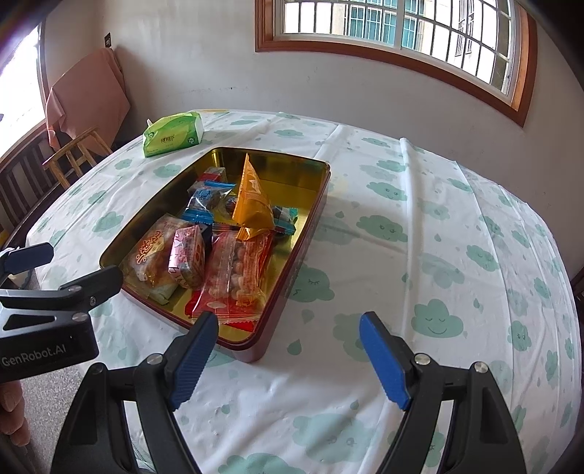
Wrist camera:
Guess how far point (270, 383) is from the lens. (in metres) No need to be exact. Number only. 0.15
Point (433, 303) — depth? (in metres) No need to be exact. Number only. 0.19
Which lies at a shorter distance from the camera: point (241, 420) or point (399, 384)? point (399, 384)
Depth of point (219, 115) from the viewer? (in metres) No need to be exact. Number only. 0.57
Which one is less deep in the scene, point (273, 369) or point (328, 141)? point (273, 369)
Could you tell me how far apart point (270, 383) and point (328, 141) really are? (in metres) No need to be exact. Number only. 0.44
